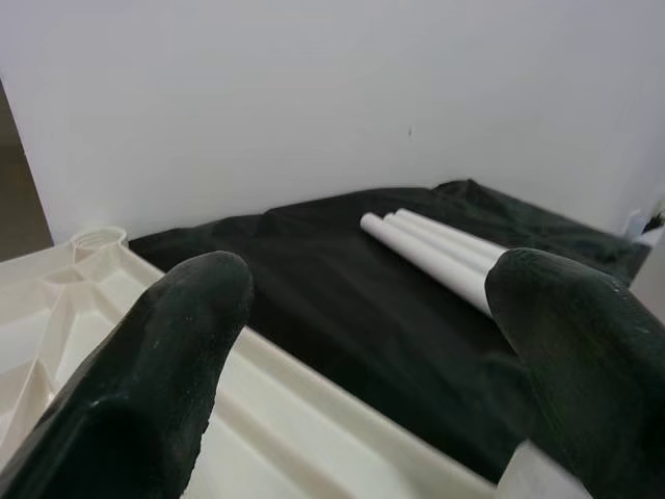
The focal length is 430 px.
Please report the distance between the lens and the spot at x=436, y=403. Report lengths in centimeters. Answer: 31.1 centimetres
Estimate the camera's range to the spot at x=169, y=79. Report lengths in centimeters. Answer: 45.3 centimetres
Guess how far the spot at x=596, y=362 is from the lens. Report lengths in centimeters. Answer: 6.5 centimetres
